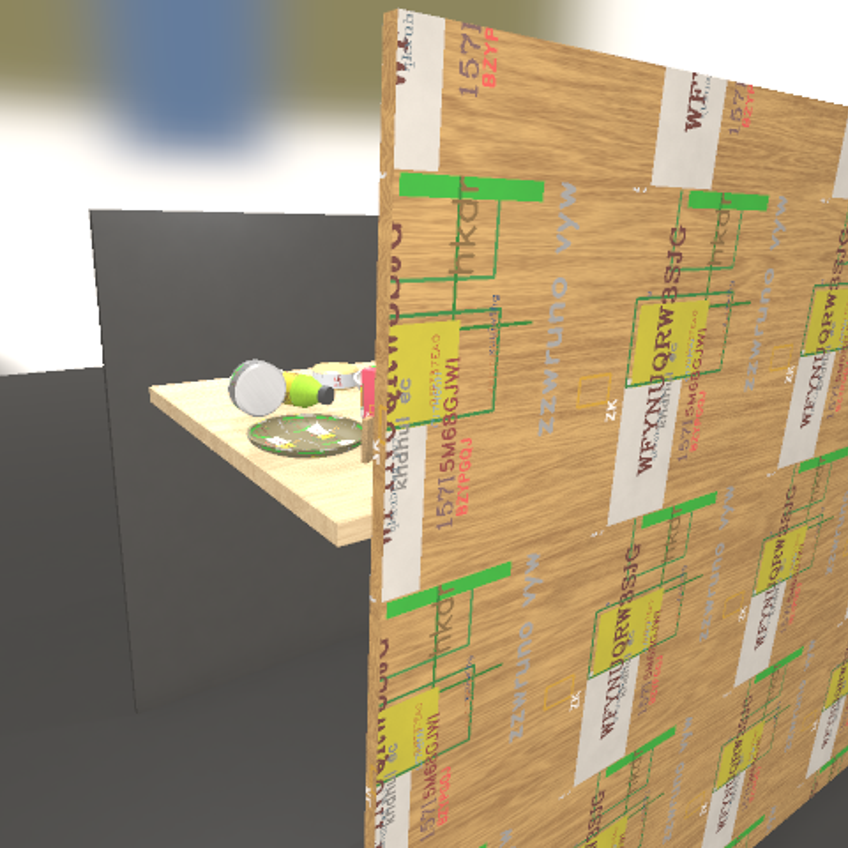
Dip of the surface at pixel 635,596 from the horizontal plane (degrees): 90°
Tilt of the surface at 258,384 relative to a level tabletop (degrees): 90°
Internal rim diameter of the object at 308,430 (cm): 15.7 centimeters
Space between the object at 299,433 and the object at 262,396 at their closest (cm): 7.1 centimeters
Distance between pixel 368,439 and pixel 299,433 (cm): 15.0 centimeters
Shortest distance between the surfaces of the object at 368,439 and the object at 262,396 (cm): 23.9 centimeters
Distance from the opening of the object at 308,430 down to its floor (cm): 1.9 centimeters
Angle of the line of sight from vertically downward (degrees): 73°
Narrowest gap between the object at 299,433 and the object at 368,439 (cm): 1.4 centimeters
